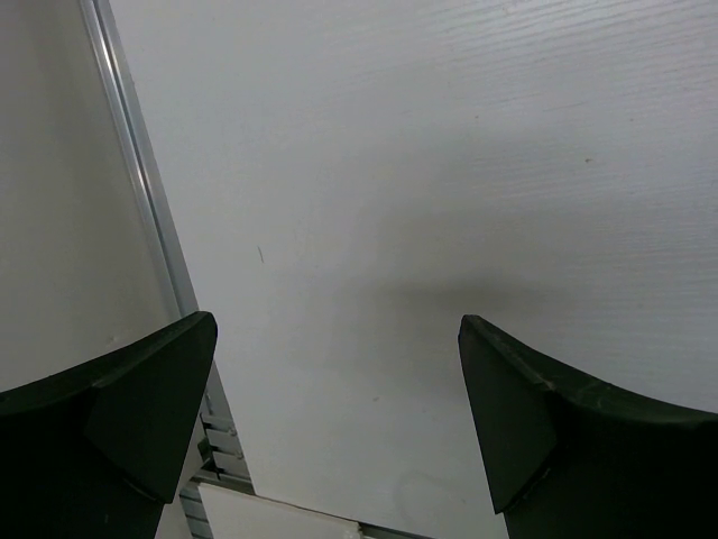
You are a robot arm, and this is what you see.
### What's the camera's distance to the metal rail seen at <139, 189>?
39.5cm

### Judging by depth only, is point <522, 161> nearer to the viewer than point <367, 301>? Yes or no?
yes

### Note to self: check how much farther point <143, 226> is from the camera than point <579, 233>.
18.0cm

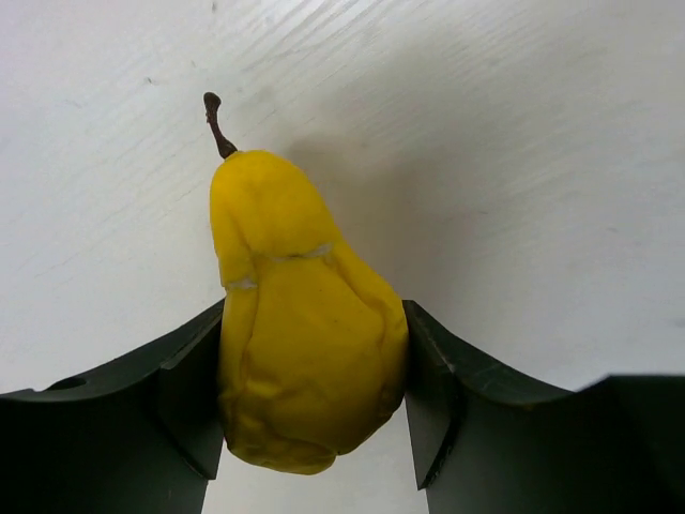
### What's the camera's distance to the pear seen at <294, 322>?
10.7cm

### Judging by depth only, is point <468, 456> nearer to the viewer than point <366, 102>? Yes or no?
yes

### Note to self: check how much farther point <158, 259> is from the camera than point <383, 82>.
5.2cm

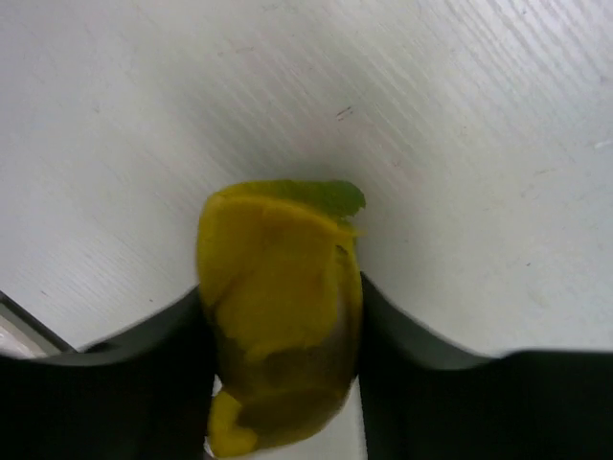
### What's the camera's distance to the yellow-orange ball seen at <279, 317>?
9.5cm

### Judging by depth only, is point <359, 264> nearer to the viewer than point <366, 45>? Yes or no?
no

